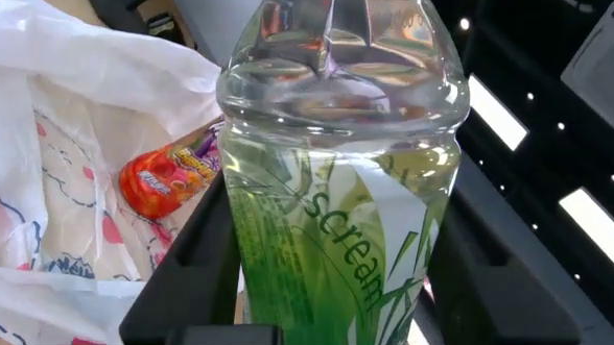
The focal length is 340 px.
How much farther away does the surface at <124, 13> sit than the surface at <26, 105>?
14.3 inches
Which sits closer to the camera, the surface at <155, 146> or the surface at <204, 174>, in this frame?
The surface at <204, 174>
Find the real distance, not the image one, between the surface at <161, 107> and the surface at <26, 105>.
5.8 inches
what is distance of the surface at <453, 289> to the camera
3.3 inches
Please verify whether the lens is less than 17 inches from the surface at <37, 249>.
Yes
If I'm looking through this camera, how far away is the surface at <161, 107>?
15.3 inches
